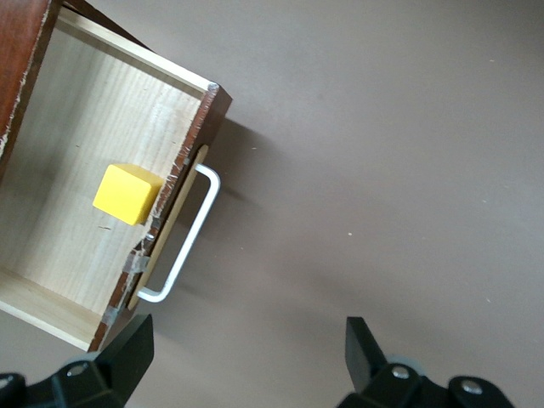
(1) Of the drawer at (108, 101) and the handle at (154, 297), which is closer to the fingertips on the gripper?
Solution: The handle.
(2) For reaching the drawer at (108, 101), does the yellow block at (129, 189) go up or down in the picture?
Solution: Up.
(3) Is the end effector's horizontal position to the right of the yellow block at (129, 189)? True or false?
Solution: True.
